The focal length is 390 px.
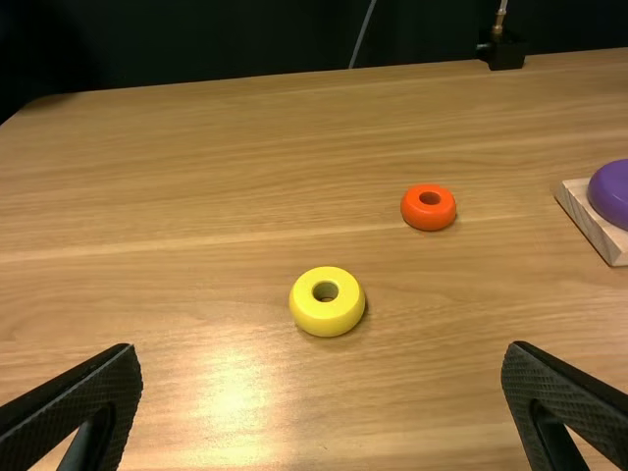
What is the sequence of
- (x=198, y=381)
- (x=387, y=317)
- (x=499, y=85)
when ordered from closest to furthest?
1. (x=198, y=381)
2. (x=387, y=317)
3. (x=499, y=85)

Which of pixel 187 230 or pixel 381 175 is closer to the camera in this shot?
pixel 187 230

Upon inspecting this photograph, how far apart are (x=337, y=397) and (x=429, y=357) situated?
0.060 m

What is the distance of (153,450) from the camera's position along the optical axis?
0.196m

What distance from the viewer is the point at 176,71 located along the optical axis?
1.912ft

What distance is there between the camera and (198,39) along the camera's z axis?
22.03 inches

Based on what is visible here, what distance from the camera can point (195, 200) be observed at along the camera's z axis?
1.158 ft

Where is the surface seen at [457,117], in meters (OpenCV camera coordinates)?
(0.162, -0.134, 0.441)

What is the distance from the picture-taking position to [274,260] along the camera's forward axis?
29.1 centimetres

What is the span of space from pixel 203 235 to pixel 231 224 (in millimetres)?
25

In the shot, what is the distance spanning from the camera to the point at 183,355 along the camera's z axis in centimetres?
23.6

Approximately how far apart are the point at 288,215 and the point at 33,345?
7.90 inches

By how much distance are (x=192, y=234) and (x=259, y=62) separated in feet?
1.228

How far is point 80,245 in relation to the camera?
1.042 feet

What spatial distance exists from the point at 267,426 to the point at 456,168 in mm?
282

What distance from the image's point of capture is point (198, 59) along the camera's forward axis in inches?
22.65

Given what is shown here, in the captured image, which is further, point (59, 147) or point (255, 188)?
point (59, 147)

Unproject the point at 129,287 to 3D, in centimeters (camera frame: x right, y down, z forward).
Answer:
(-13.8, 4.0, 28.0)

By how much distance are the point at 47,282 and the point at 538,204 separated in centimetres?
39.6

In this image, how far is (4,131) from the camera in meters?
0.488

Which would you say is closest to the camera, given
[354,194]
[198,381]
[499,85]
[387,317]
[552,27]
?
[198,381]

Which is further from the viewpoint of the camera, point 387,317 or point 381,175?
point 381,175

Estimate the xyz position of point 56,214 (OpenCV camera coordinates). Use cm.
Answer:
(-24.2, -1.8, 35.2)
